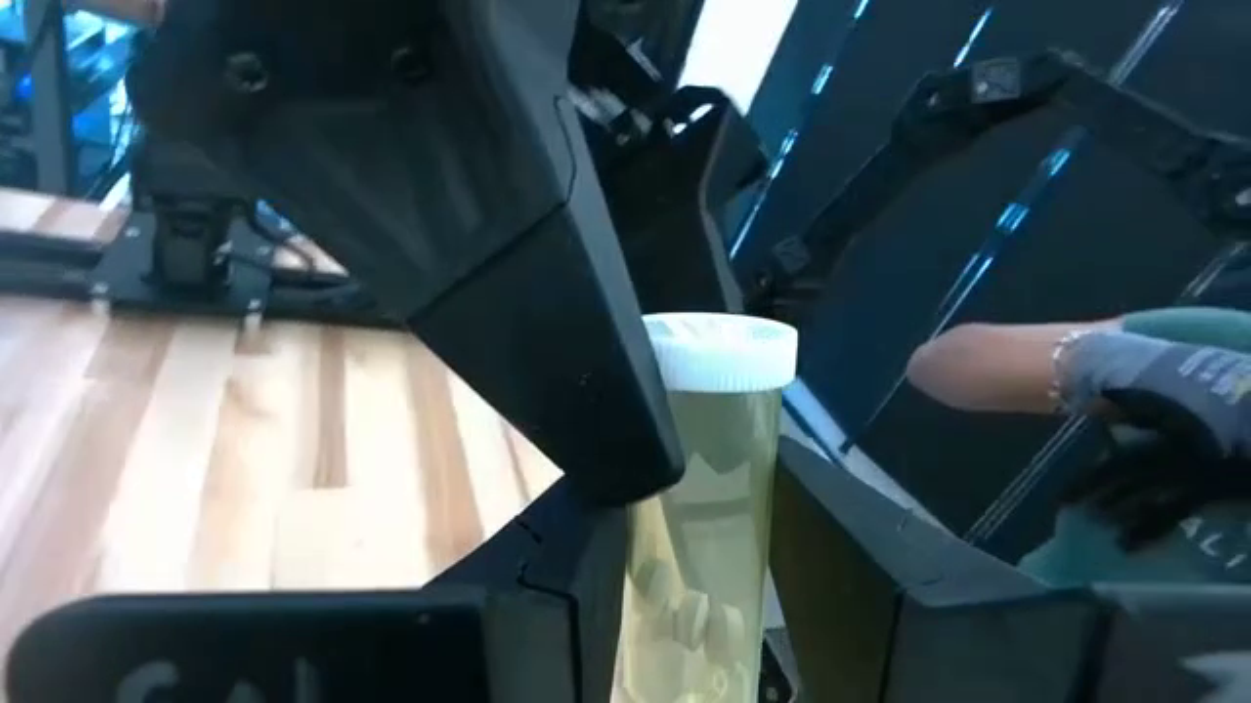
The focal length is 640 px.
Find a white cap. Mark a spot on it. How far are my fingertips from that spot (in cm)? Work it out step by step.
Where the fingertips would meet: pixel (690, 468), depth ≈ 11.0 cm
White cap: pixel (724, 352), depth ≈ 8.0 cm
Ahead = object depth - fingertip depth = 8.0 - 11.0 = -3.0 cm
Right of the fingertips ≈ 0.2 cm
Down from the fingertips ≈ -2.0 cm
Straight-line distance = √(ahead² + right² + down²) = √((-3.0)² + 0.2² + (-2.0)²) = 3.6 cm
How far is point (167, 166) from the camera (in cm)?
47.7
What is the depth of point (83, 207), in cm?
61.6
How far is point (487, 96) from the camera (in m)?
0.075
